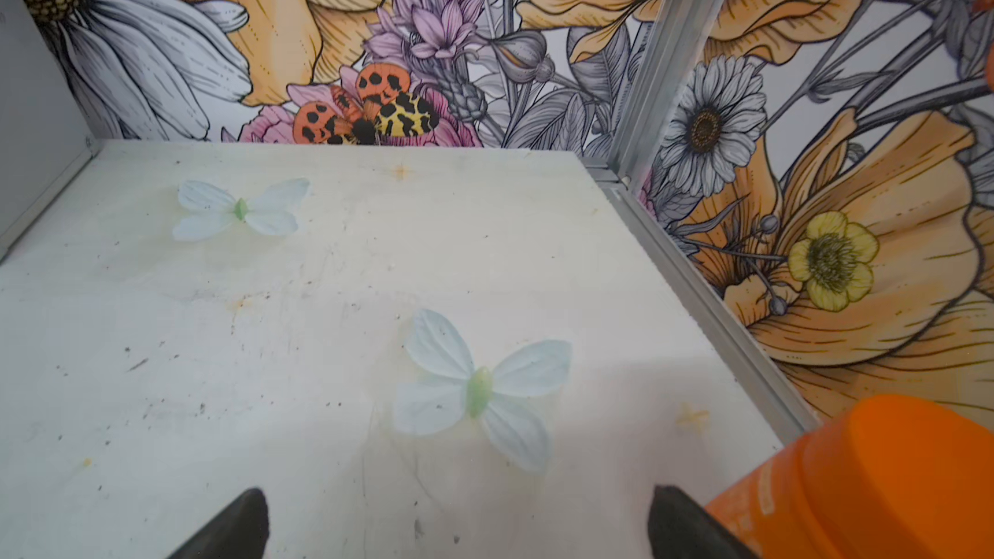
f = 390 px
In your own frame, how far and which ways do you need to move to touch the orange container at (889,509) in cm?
9.7 cm right; 0.7 cm up; 0.6 cm back

